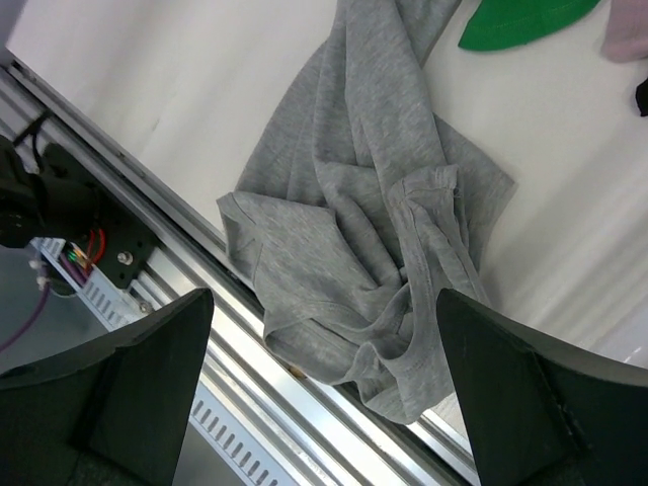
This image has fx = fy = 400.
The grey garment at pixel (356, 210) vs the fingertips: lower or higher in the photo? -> higher
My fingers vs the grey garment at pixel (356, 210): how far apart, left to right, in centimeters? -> right 2.4 centimeters
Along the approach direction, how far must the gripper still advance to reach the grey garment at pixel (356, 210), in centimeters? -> ~13.6 centimeters
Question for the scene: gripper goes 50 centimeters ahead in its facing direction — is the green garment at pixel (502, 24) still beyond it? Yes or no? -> no
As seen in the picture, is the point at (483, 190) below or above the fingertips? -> above
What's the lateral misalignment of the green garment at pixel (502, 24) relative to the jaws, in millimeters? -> right 127 millimeters
